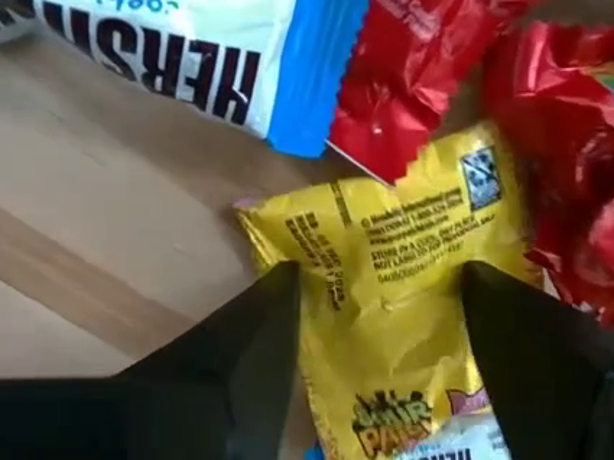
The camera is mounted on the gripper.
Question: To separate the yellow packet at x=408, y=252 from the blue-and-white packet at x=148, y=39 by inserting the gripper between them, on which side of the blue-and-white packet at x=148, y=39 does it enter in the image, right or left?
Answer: Right.

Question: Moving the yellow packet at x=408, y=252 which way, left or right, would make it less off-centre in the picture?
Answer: Left.

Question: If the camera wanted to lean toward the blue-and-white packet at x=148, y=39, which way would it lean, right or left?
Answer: Left.

